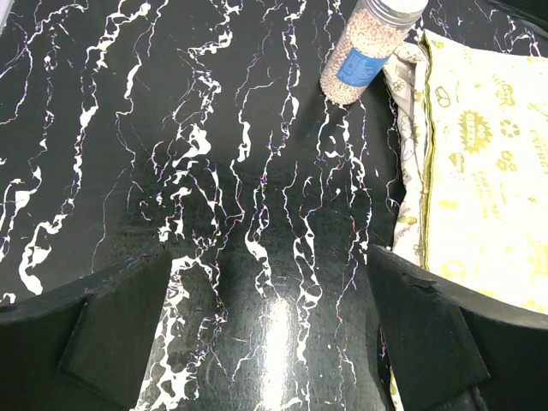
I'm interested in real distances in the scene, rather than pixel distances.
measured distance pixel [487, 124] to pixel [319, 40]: 25.0cm.
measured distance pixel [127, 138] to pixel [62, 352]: 34.1cm.
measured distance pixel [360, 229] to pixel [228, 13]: 33.0cm.
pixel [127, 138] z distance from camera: 37.0cm.
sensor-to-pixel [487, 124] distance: 43.4cm.
